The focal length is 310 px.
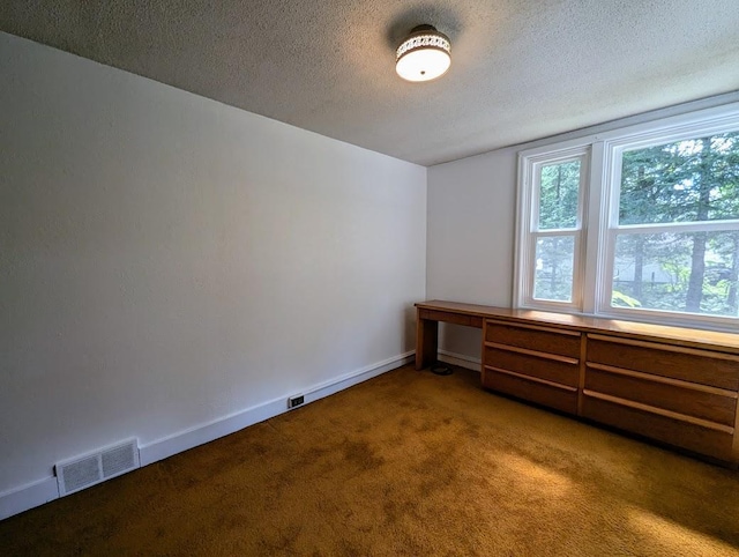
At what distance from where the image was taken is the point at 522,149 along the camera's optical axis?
2973 millimetres

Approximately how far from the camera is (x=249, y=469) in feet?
6.05

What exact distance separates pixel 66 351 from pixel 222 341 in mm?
785

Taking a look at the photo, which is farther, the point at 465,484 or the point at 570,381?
the point at 570,381

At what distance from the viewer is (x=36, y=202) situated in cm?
153

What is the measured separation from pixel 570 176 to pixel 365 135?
6.18 ft

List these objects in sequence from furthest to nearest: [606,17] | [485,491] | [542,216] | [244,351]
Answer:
[542,216]
[244,351]
[485,491]
[606,17]

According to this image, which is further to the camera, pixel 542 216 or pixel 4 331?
pixel 542 216

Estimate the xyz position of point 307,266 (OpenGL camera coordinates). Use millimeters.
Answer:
(-524, 103, -2637)

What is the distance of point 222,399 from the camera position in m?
2.20

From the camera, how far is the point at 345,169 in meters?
2.86

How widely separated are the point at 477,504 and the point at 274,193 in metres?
2.35

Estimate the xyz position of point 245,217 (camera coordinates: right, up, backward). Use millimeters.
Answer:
(-898, 439, -2248)

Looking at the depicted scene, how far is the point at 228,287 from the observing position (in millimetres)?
2188

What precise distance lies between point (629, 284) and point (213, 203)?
3232mm

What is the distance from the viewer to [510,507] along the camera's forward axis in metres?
1.54

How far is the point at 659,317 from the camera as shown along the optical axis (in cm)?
237

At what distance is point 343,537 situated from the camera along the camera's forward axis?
1387 mm

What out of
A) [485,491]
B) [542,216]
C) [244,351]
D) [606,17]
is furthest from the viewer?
[542,216]

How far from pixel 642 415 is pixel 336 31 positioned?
2.89 meters

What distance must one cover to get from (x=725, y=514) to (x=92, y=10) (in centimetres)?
366

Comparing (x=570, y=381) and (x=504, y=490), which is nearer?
(x=504, y=490)

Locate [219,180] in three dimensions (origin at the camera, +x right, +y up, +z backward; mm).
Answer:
(-1018, 664, -2115)
